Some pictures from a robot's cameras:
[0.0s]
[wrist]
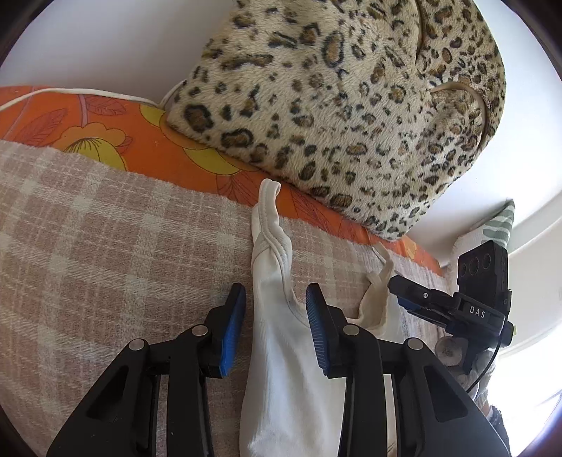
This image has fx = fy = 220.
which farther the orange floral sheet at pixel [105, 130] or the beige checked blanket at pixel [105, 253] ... orange floral sheet
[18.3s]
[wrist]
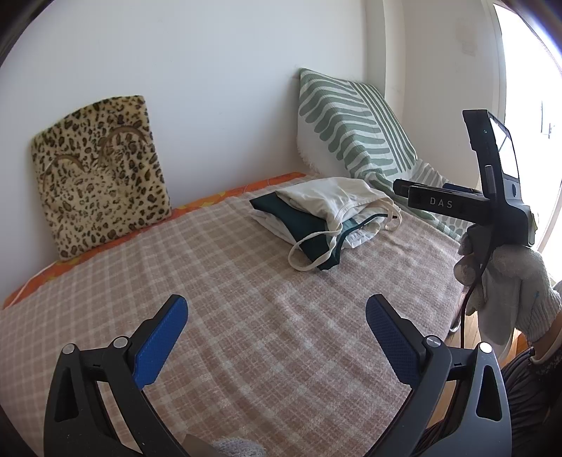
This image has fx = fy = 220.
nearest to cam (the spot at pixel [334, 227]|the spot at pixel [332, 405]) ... spot at pixel [332, 405]
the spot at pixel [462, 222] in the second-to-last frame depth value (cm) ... 46.6
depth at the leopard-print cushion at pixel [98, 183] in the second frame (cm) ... 35.6
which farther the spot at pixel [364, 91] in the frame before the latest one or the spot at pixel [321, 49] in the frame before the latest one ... spot at pixel [364, 91] in the frame before the latest one
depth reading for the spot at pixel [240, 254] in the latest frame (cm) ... 32.9
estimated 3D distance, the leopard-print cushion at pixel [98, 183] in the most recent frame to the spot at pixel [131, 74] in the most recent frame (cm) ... 28.1
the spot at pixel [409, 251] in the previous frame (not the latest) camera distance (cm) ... 33.8
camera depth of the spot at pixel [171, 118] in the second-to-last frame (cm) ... 13.0
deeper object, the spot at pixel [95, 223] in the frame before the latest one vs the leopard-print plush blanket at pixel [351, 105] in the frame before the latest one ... leopard-print plush blanket at pixel [351, 105] in the frame before the latest one
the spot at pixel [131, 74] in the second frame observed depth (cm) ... 32.7
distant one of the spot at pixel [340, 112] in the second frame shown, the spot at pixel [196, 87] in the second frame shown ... spot at pixel [340, 112] in the second frame shown
